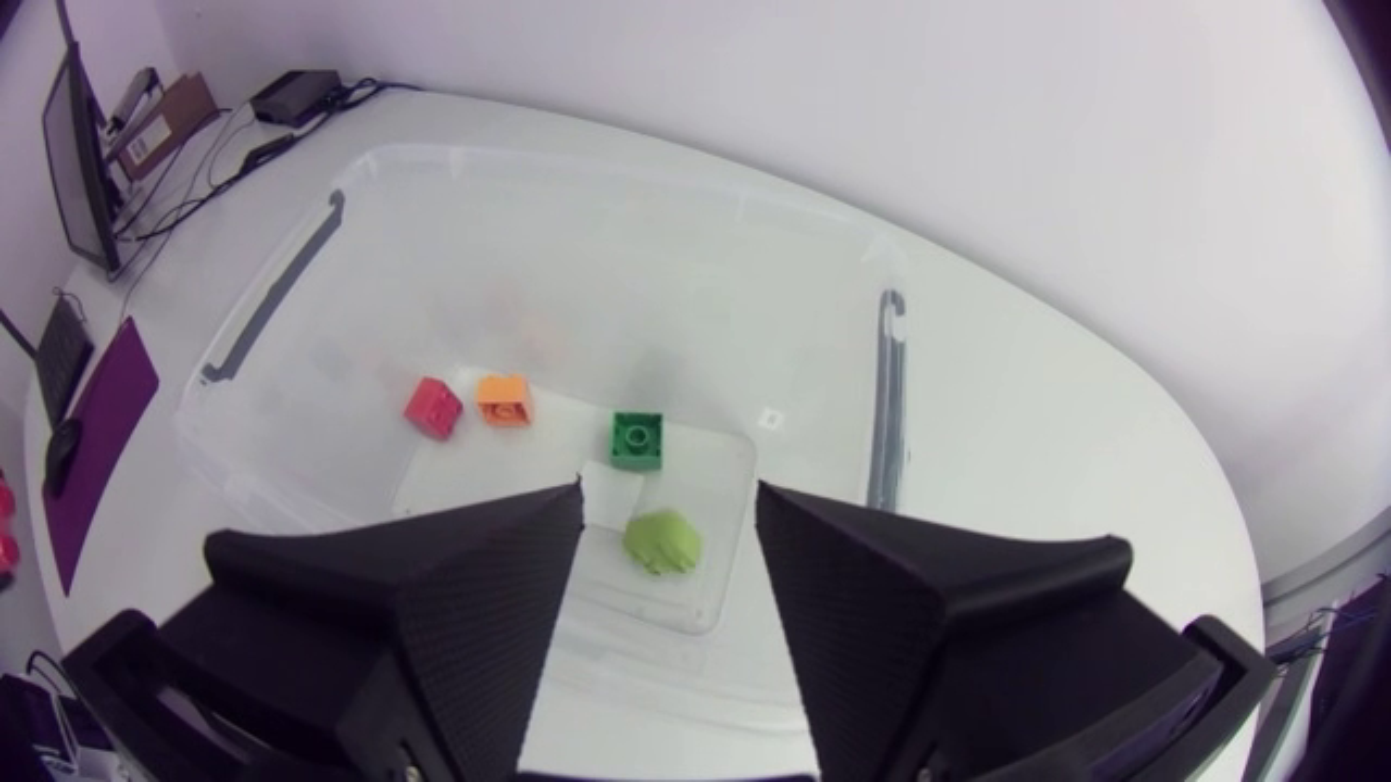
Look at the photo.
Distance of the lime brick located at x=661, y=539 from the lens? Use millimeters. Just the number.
260
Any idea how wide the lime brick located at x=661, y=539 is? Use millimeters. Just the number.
46
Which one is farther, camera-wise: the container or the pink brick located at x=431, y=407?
pink brick
